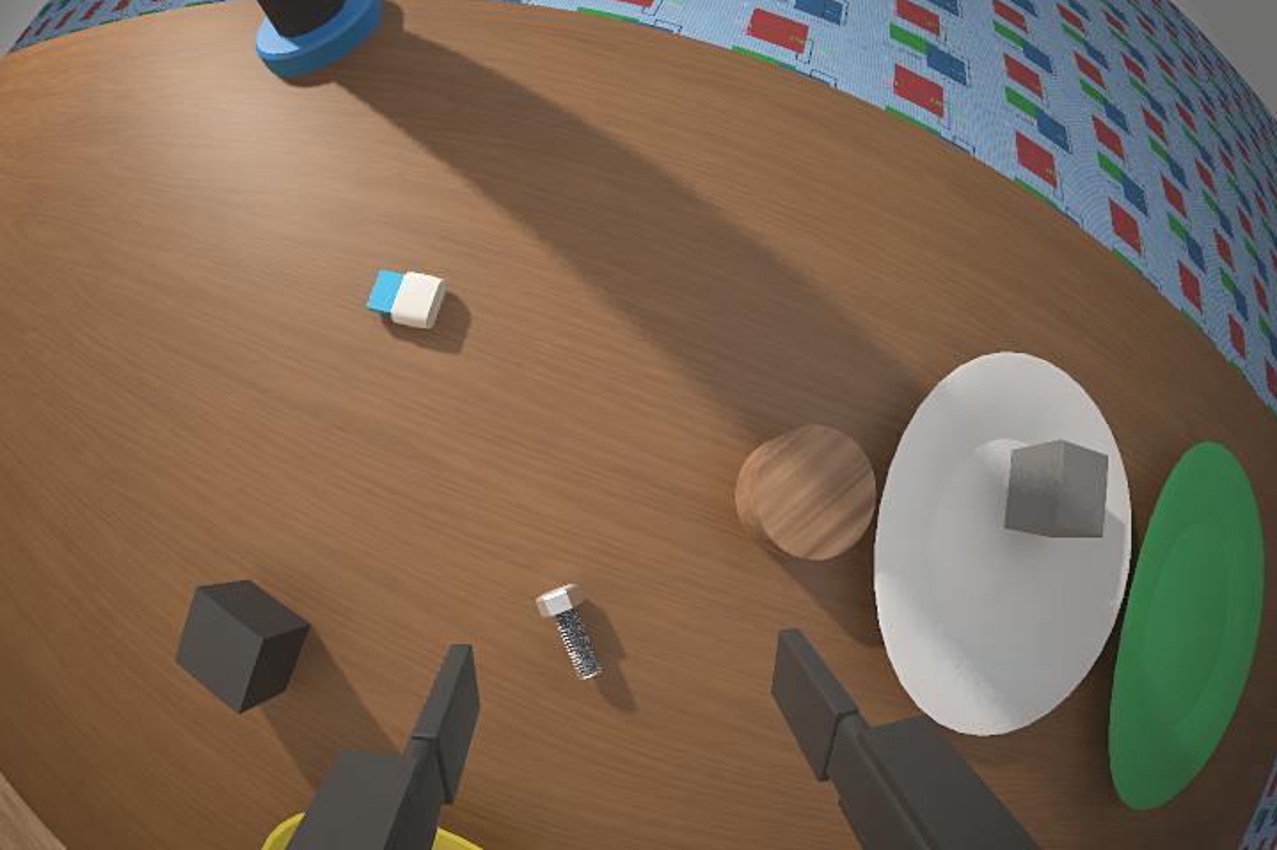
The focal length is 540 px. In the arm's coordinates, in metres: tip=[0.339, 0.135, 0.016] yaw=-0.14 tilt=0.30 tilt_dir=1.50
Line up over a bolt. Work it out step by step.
Bolt: pixel (571, 627)
Going straight down, the gripper lands at: (619, 625)
Offset right in the picture ≈ -0.019 m
Offset up in the picture ≈ 0.002 m
Picture right, in the arm's axes = (cos(yaw), sin(yaw)) = (cos(-0.14), sin(-0.14)) = (0.990, -0.140)
Picture up, in the arm's axes = (-sin(yaw), cos(yaw)) = (0.140, 0.990)
Move = offset right × picture right + offset up × picture up = -0.019 × (0.990, -0.140) + 0.002 × (0.140, 0.990) = (-0.019, 0.005) m
New position = tip + move = (0.339, 0.135) + (-0.019, 0.005) = (0.320, 0.140) m
Distance to move = √((-0.019)² + 0.005²) = 0.01965 m
Lined up already (within 0.02 m)? 0.01965 < 0.02, so yes
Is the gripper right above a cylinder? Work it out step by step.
Cylinder: pixel (807, 494)
Going straight down, the gripper lands at: (619, 625)
Offset right in the picture ≈ 0.071 m
Offset up in the picture ≈ 0.049 m
Picture right, in the arm's axes = (cos(yaw), sin(yaw)) = (cos(-0.14), sin(-0.14)) = (0.990, -0.140)
Picture up, in the arm's axes = (-sin(yaw), cos(yaw)) = (0.140, 0.990)
Move = offset right × picture right + offset up × picture up = 0.071 × (0.990, -0.140) + 0.049 × (0.140, 0.990) = (0.077, 0.039) m
New position = tip + move = (0.339, 0.135) + (0.077, 0.039) = (0.416, 0.174) m
Distance to move = √(0.077² + 0.039²) = 0.086 m
Lined up (within 0.02 m)? 0.086 ≥ 0.02, so no
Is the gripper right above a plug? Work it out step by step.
Plug: pixel (407, 297)
Going straight down, the gripper lands at: (619, 625)
Offset right in the picture ≈ -0.087 m
Offset up in the picture ≈ 0.141 m
Picture right, in the arm's axes = (cos(yaw), sin(yaw)) = (cos(-0.14), sin(-0.14)) = (0.990, -0.140)
Picture up, in the arm's axes = (-sin(yaw), cos(yaw)) = (0.140, 0.990)
Move = offset right × picture right + offset up × picture up = -0.087 × (0.990, -0.140) + 0.141 × (0.140, 0.990) = (-0.066, 0.152) m
New position = tip + move = (0.339, 0.135) + (-0.066, 0.152) = (0.273, 0.287) m
Distance to move = √((-0.066)² + 0.152²) = 0.166 m
Lined up (within 0.02 m)? 0.166 ≥ 0.02, so no
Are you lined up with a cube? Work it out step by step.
Cube: pixel (240, 643)
Going straight down, the gripper lands at: (619, 625)
Offset right in the picture ≈ -0.150 m
Offset up in the picture ≈ -0.006 m
Picture right, in the arm's axes = (cos(yaw), sin(yaw)) = (cos(-0.14), sin(-0.14)) = (0.990, -0.140)
Picture up, in the arm's axes = (-sin(yaw), cos(yaw)) = (0.140, 0.990)
Move = offset right × picture right + offset up × picture up = -0.150 × (0.990, -0.140) + (-0.006) × (0.140, 0.990) = (-0.149, 0.015) m
New position = tip + move = (0.339, 0.135) + (-0.149, 0.015) = (0.190, 0.150) m
Distance to move = √((-0.149)² + 0.015²) = 0.150 m
Lined up (within 0.02 m)? 0.150 ≥ 0.02, so no
